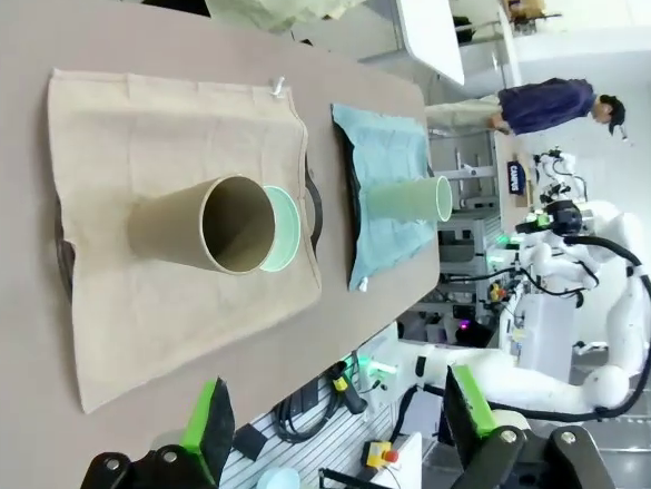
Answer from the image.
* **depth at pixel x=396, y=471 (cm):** 117.0
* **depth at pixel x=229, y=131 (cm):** 52.1
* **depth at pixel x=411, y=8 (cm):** 112.8
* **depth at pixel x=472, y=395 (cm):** 10.9
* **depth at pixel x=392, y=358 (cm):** 109.3
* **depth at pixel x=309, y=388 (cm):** 89.7
